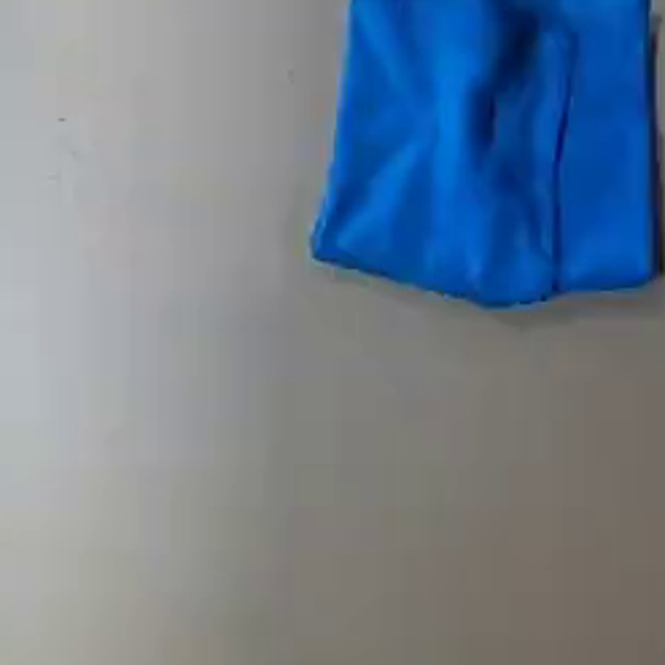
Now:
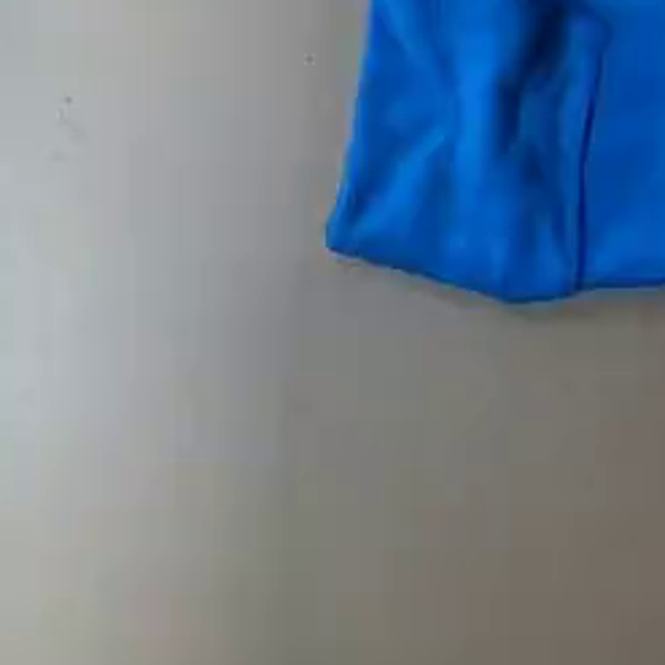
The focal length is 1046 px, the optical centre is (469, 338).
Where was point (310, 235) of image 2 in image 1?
[296, 247]
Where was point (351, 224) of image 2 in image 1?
[334, 235]
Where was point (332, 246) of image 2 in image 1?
[317, 256]
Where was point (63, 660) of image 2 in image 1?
[62, 664]
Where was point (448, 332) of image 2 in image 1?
[430, 338]
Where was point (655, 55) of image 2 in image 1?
[625, 66]
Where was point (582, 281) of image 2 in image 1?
[559, 285]
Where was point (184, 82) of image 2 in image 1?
[172, 100]
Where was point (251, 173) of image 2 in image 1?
[238, 187]
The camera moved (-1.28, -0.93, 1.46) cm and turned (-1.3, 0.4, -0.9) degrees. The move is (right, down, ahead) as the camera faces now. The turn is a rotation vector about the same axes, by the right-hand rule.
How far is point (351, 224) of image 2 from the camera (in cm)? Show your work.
In image 1: (334, 235)
Lens distortion: small
Corrected for the turn = (334, 235) rotated by (1.3, -0.4, 0.9) degrees = (328, 209)
Shift in x = 328 - 351 = -23 px
Pixels from centre = 328 - 469 = -141 px
Depth = (focal length · move right - pixels from centre · move ahead) / shift = (1046 · (-1.28) - (-141) · 1.46) / (-23) = (-1338.88 - (-205.86)) / (-23) = -1133.02 / (-23) = 49.3 cm
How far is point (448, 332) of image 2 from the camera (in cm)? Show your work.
In image 1: (430, 338)
Lens distortion: small
Corrected for the turn = (430, 338) rotated by (1.3, -0.4, 0.9) degrees = (423, 314)
Shift in x = 423 - 448 = -25 px
Pixels from centre = 423 - 469 = -46 px
Depth = (focal length · move right - pixels from centre · move ahead) / shift = (1046 · (-1.28) - (-46) · 1.46) / (-25) = (-1338.88 - (-67.16)) / (-25) = -1271.72 / (-25) = 50.9 cm
